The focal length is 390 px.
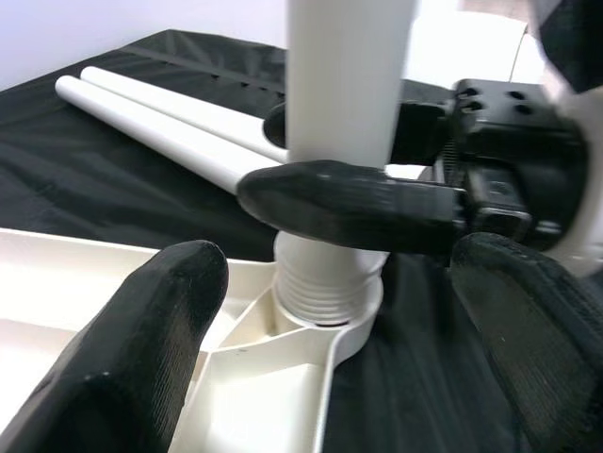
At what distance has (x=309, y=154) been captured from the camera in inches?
4.71

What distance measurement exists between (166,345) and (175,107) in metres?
0.320

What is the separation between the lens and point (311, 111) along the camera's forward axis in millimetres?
112

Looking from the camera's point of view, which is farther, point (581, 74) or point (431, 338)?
point (431, 338)

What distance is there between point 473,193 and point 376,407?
134 mm

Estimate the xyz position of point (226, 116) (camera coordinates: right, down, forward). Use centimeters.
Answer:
(-6.7, -9.5, 32.7)

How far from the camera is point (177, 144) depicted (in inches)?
12.37

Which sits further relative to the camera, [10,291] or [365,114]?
[10,291]

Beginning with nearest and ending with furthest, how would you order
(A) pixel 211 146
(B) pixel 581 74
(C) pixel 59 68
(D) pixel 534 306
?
(D) pixel 534 306 → (B) pixel 581 74 → (A) pixel 211 146 → (C) pixel 59 68

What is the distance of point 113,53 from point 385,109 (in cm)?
57.6

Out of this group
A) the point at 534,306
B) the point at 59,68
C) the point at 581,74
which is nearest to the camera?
the point at 534,306

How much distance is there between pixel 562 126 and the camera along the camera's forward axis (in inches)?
4.37

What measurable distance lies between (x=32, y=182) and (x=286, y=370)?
0.903 feet

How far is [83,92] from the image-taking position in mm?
375

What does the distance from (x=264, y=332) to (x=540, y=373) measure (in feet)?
0.499

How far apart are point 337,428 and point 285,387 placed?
0.033m

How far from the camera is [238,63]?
1.754 feet

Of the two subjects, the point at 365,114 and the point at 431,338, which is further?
the point at 431,338

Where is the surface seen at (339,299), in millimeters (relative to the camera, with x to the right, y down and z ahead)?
(15, 32, 170)

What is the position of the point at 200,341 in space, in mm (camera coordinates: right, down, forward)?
(-24, 25, 86)

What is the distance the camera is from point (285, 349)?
185 mm

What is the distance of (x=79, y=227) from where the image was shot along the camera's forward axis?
0.913 feet

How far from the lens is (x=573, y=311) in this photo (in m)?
0.061
